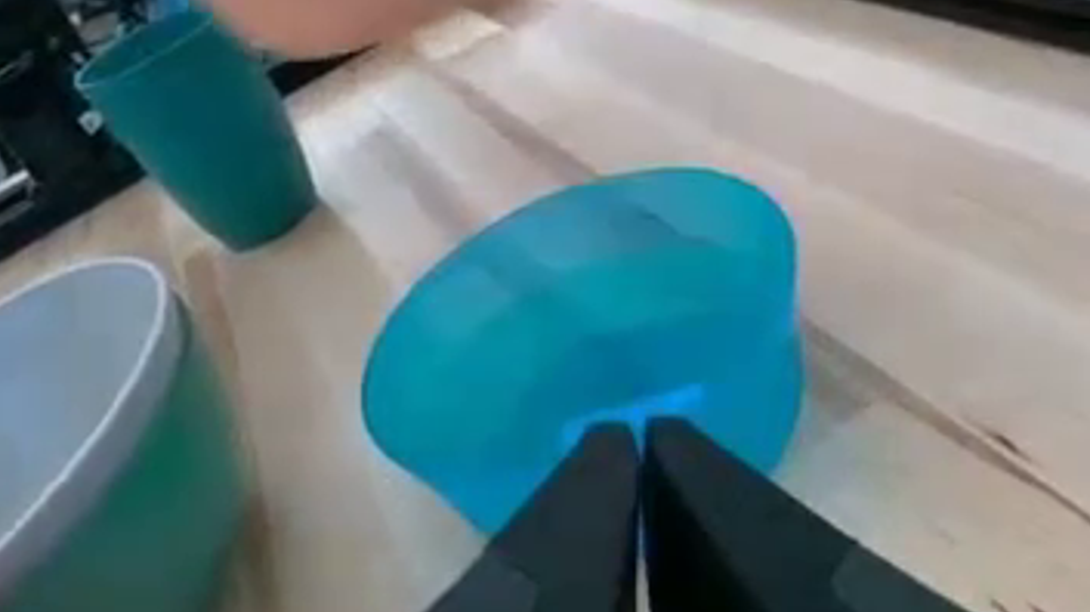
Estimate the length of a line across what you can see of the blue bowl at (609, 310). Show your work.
Real span: about 11.2 cm
Edge pixels: (363, 394), (794, 301)
Span in the image = sqrt((794 - 363)^2 + (394 - 301)^2) = 441 px
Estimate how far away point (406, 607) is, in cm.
25.9
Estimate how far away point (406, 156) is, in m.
0.487
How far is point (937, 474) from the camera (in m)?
0.226
